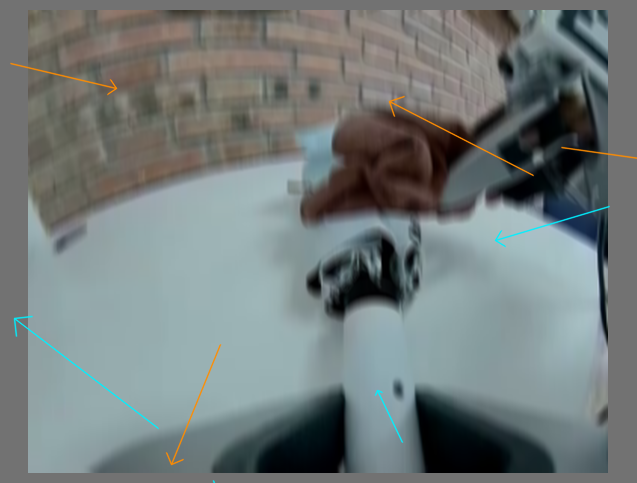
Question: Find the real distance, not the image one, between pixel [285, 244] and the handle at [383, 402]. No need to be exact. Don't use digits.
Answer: Eighteen centimetres.

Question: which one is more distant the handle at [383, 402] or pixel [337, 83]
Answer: Pixel [337, 83].

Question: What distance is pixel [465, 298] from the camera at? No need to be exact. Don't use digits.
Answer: Sixteen centimetres.

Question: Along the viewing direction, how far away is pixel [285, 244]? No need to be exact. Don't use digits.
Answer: Twenty-three centimetres.

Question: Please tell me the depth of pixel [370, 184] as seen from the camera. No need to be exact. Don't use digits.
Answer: Fourteen centimetres.

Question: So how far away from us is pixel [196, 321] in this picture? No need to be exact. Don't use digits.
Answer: Sixteen centimetres.

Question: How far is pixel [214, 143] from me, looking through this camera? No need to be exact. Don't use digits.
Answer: Forty-six centimetres.

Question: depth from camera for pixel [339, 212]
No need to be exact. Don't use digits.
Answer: Fifteen centimetres.

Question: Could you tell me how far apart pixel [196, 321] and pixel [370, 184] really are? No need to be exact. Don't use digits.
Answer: Fifteen centimetres.

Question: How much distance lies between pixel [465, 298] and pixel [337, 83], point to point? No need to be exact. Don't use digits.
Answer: Fifty-eight centimetres.

